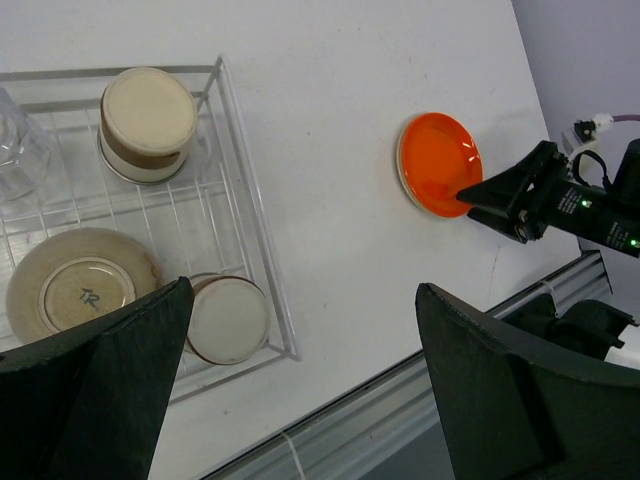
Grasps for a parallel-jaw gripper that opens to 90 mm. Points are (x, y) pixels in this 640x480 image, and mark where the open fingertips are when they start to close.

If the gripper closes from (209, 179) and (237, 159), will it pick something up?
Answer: No

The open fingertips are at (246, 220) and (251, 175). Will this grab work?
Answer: No

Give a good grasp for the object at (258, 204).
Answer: [[226, 202], [269, 193]]

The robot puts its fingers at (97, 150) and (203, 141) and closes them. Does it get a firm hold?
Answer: Yes

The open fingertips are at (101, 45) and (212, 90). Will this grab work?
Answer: No

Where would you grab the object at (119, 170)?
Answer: [[85, 109], [206, 143]]

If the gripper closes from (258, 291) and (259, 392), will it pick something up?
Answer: No

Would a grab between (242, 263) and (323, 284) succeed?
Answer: No

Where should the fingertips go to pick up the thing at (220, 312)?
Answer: [[205, 372], [243, 268]]

